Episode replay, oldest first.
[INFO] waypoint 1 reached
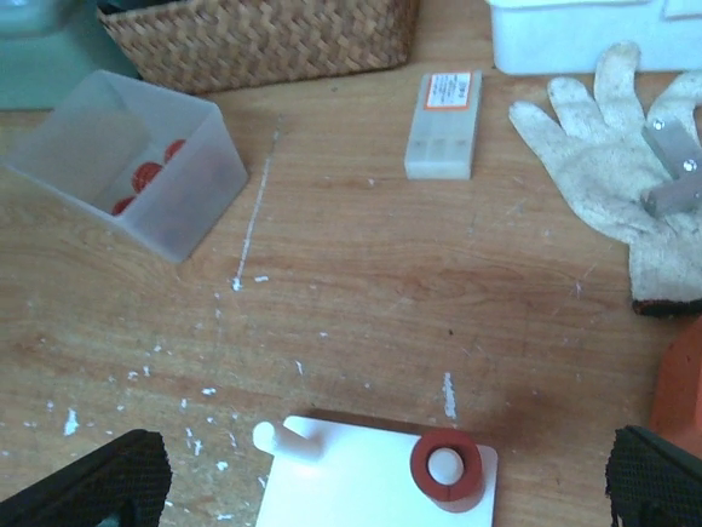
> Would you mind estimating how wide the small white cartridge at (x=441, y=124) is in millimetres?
50
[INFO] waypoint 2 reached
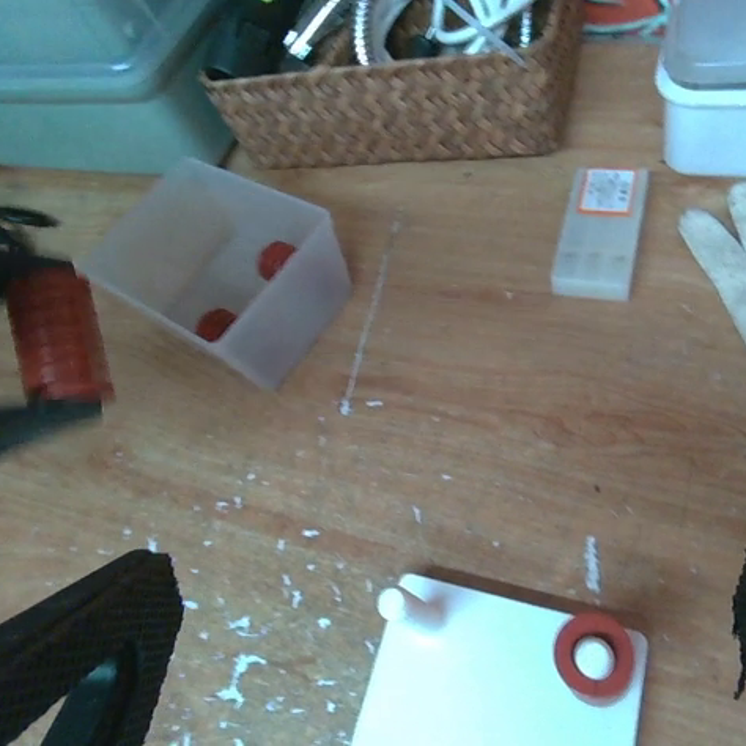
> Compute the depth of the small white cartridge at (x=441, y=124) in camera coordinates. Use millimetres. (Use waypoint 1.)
351
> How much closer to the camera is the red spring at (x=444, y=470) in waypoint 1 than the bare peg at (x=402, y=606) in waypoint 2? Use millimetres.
56
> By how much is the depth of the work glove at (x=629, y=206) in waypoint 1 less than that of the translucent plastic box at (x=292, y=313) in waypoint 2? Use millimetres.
83
